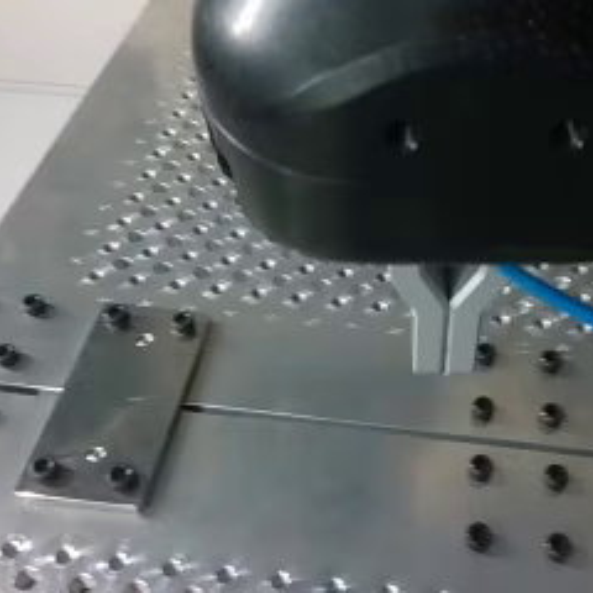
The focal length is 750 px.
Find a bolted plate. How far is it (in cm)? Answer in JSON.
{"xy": [109, 408], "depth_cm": 31.6}
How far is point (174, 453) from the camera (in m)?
0.31
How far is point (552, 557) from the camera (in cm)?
28.5
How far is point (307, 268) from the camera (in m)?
0.38
